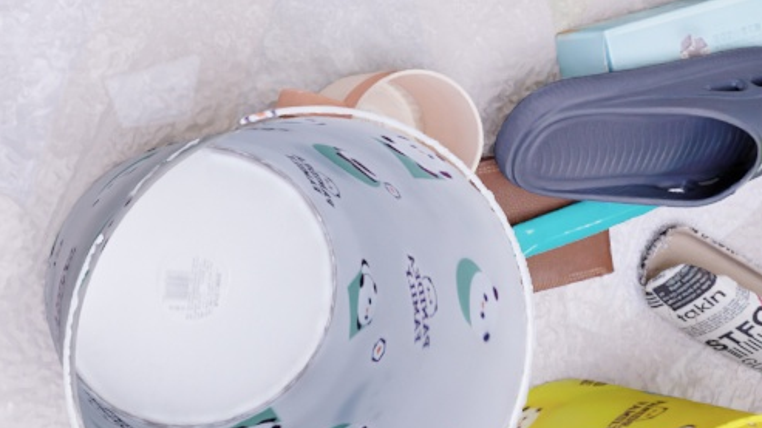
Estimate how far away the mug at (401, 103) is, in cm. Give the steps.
Edges: (281, 90), (483, 152)
Physical size ≈ 13.1 cm
Size in the image = √((483 − 281)² + (152 − 90)²) = 211 px
Focal length ≈ 1420 px
Depth = focal length × physical size ÷ size in the image = 1420 × 13.1 ÷ 211 = 88.2 cm
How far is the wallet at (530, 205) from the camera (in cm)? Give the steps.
Edges: (489, 158), (554, 289)
Physical size ≈ 10.1 cm
Size in the image = √((554 − 489)² + (289 − 158)²) = 146 px
Depth = focal length × physical size ÷ size in the image = 1420 × 10.1 ÷ 146 = 98.2 cm
